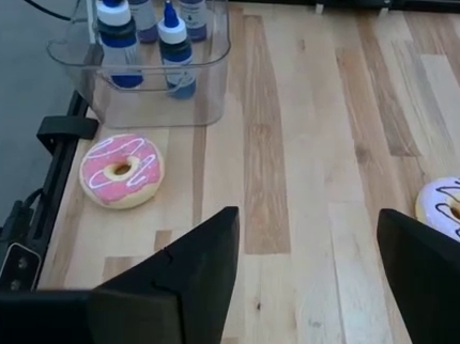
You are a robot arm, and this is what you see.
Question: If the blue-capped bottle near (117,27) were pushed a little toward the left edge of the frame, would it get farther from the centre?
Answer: yes

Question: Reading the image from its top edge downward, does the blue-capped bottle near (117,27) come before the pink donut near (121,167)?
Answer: yes

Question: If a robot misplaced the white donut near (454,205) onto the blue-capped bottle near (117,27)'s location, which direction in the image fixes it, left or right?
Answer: right

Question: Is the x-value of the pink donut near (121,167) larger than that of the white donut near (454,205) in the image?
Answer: no

